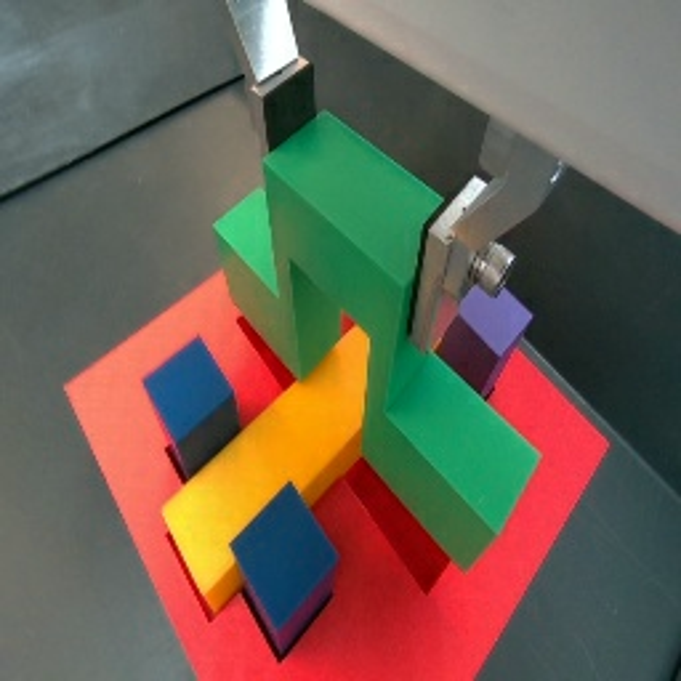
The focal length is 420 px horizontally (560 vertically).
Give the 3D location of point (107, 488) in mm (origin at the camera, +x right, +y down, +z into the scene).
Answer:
(-147, 72, 268)

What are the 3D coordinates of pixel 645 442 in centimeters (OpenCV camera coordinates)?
(22.5, 5.6, 29.7)

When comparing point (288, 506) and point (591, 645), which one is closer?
point (288, 506)

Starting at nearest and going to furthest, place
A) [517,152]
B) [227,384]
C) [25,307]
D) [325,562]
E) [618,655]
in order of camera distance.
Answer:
1. [517,152]
2. [325,562]
3. [227,384]
4. [618,655]
5. [25,307]

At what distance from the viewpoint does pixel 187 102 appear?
1.459ft

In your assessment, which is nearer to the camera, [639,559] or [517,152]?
[517,152]

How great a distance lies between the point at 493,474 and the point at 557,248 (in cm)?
20.9

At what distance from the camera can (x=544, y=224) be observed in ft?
1.007

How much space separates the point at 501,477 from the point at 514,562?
0.285 feet

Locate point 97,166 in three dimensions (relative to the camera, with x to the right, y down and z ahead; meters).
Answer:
(-0.227, -0.126, 0.396)

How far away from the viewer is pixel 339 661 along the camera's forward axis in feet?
0.618

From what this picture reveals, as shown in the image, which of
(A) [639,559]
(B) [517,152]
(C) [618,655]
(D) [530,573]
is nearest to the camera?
(B) [517,152]

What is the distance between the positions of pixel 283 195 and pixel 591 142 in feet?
0.321

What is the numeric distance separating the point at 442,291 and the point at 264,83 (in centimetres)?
7.6

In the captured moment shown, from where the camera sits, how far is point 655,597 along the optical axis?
26.2 centimetres

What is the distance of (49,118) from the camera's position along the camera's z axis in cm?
38.1

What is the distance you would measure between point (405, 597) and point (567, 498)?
0.336ft

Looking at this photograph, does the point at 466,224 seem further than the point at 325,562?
No

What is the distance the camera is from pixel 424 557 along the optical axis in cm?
25.5

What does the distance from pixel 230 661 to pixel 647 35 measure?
211 millimetres

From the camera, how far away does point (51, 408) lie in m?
0.288

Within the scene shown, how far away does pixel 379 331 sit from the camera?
0.136 m

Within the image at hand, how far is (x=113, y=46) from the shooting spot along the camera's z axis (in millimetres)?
404
